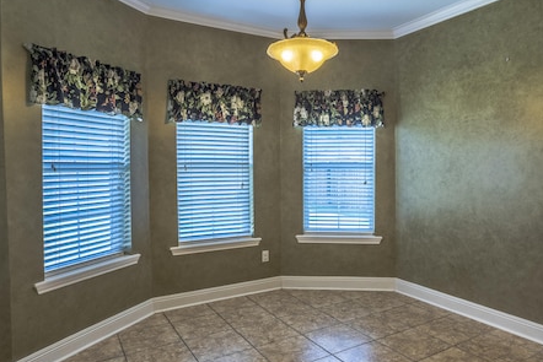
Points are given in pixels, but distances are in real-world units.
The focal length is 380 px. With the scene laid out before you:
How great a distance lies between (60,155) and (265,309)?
215 centimetres

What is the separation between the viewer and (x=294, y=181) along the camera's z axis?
4196 millimetres

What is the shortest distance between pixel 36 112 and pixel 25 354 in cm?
158

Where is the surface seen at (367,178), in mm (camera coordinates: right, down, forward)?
(1054, -26, 4083)

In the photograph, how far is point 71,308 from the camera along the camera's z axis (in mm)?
2988

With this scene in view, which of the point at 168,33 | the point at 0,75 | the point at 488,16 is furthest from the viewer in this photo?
the point at 168,33

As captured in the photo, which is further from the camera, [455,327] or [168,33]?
[168,33]

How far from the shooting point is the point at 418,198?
3767 mm

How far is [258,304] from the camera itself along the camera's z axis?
380 cm

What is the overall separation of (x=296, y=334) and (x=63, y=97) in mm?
2459

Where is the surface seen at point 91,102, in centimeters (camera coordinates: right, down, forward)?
(-132, -58, 303)

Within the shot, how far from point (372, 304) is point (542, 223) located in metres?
1.68

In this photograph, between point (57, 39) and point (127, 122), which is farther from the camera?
point (127, 122)

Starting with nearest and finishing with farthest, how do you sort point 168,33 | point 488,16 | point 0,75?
point 0,75
point 488,16
point 168,33

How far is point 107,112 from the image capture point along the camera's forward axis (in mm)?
3156

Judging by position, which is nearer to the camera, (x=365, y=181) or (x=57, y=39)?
(x=57, y=39)

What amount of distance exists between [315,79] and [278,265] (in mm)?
2068

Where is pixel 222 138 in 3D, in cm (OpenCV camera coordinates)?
(-47, -43, 398)

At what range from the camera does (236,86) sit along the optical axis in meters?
3.93

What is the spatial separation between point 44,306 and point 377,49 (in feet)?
12.2

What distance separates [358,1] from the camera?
10.8 ft

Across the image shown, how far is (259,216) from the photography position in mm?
4141

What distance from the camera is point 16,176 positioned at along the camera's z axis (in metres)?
2.62
